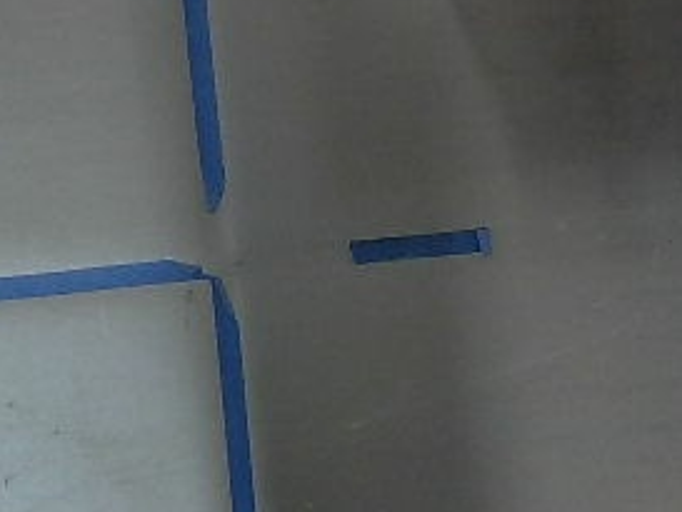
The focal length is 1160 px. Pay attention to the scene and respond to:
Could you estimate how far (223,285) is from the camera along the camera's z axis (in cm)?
50.1

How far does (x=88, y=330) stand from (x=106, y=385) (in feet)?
0.08

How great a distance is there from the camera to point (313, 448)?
1.678 feet

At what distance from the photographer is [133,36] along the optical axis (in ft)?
1.60

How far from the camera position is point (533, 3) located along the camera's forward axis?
50.7 centimetres

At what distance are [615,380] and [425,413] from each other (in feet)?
0.27

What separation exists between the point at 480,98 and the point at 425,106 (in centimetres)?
2.4

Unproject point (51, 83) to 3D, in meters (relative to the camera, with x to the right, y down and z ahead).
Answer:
(-0.124, -0.074, 0.485)

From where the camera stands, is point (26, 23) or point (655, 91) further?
point (655, 91)

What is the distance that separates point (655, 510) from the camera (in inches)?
20.94

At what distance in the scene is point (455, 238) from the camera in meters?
0.51

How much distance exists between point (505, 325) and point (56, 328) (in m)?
0.20

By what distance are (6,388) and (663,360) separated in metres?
0.28

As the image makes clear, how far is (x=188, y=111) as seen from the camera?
493mm

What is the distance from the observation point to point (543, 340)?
0.52 m

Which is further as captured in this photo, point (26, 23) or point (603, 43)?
point (603, 43)

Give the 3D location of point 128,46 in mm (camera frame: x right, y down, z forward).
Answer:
(-91, -90, 488)

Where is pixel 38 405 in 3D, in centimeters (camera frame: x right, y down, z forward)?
(-13.1, 6.5, 49.5)

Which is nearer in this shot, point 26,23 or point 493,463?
point 26,23

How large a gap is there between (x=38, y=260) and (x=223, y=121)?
0.329 feet

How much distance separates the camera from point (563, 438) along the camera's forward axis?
1.720ft
